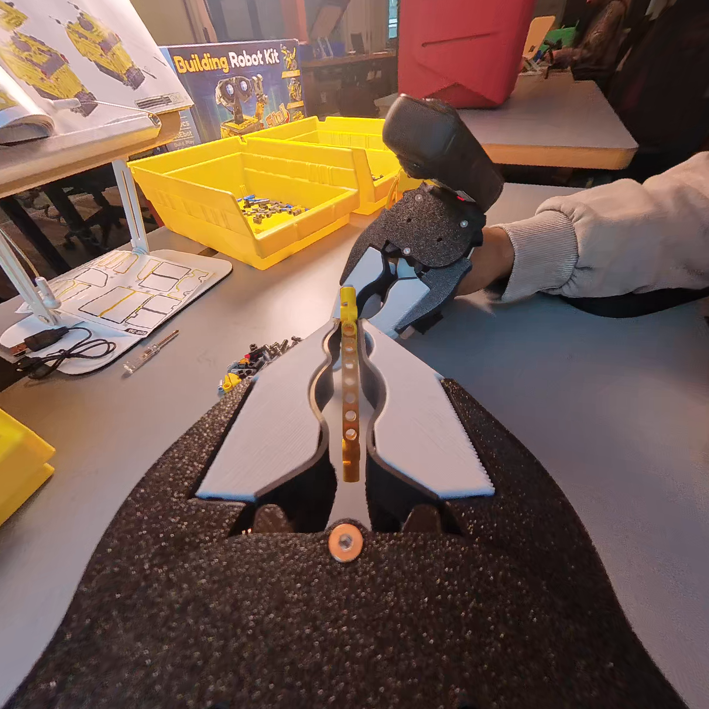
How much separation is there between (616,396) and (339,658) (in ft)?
0.943

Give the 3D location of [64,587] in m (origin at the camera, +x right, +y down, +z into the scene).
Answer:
(-0.165, 0.132, 0.169)

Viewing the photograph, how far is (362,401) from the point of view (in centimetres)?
24.7

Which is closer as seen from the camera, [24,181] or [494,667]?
[494,667]

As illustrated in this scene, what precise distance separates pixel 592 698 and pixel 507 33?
112.0 cm

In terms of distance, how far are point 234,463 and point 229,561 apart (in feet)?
0.078

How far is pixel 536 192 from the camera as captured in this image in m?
0.542

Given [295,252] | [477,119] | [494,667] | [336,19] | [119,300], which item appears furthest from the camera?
[336,19]

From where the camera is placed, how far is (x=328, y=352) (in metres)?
0.110

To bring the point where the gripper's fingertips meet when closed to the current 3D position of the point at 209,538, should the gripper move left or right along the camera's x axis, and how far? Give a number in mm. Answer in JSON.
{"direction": "left", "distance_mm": 27}

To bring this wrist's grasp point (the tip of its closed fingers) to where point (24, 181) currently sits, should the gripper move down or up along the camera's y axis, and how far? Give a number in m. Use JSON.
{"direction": "up", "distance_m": 0.118}

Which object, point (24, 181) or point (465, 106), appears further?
point (465, 106)

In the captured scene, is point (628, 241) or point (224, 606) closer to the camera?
point (224, 606)

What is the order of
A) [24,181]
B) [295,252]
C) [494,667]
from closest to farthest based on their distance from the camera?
[494,667], [24,181], [295,252]

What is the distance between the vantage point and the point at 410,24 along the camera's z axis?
785 millimetres

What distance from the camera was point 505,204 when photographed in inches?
20.31

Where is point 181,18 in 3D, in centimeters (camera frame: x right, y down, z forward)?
(-28.2, -54.7, 48.4)

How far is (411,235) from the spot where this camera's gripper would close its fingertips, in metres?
0.117

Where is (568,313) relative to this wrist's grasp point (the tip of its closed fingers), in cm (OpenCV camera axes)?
(22.2, -2.8, 15.6)

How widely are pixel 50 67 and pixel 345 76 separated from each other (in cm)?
388.2

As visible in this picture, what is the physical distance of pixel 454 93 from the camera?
0.831 m

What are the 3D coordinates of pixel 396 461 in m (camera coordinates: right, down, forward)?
(0.010, 0.026, 0.071)

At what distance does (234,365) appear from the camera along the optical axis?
0.279 m

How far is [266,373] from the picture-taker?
0.099 m

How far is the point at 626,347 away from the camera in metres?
0.271

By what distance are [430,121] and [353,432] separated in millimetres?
155

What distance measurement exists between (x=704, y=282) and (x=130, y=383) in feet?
1.804
